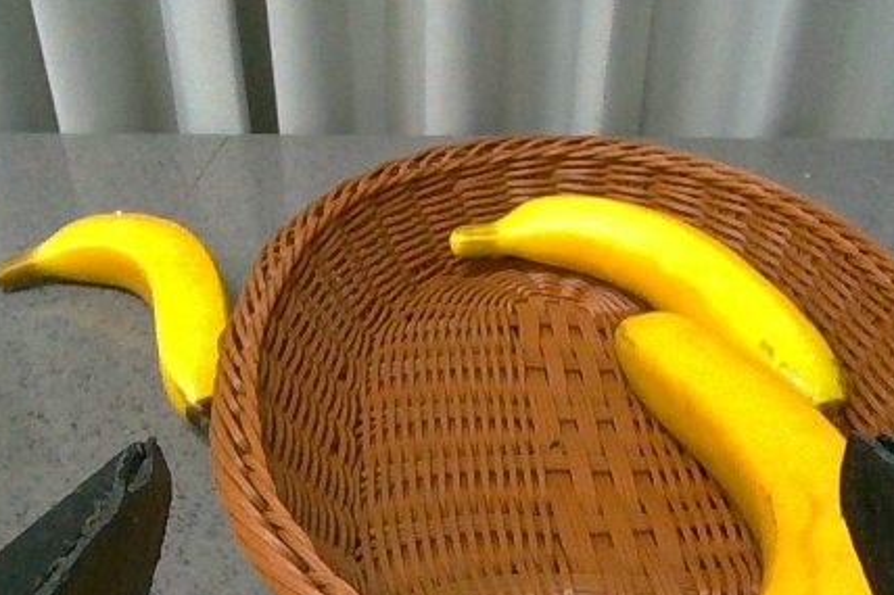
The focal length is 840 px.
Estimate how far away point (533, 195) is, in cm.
43.6
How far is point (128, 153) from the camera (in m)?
0.610
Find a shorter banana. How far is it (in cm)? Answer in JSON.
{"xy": [134, 251], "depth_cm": 40.9}
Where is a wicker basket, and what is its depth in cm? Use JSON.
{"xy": [450, 489], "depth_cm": 30.0}
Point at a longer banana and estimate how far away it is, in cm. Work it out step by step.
Pixel: (646, 251)
Endpoints: (510, 212), (828, 345)
Apparent size = √((828 - 510)² + (345 - 212)²) = 345 px
Real size ≈ 15.8 cm
Distance = focal length × real size / apparent size = 840 × 15.8 / 345 = 38.5 cm
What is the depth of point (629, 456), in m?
0.313
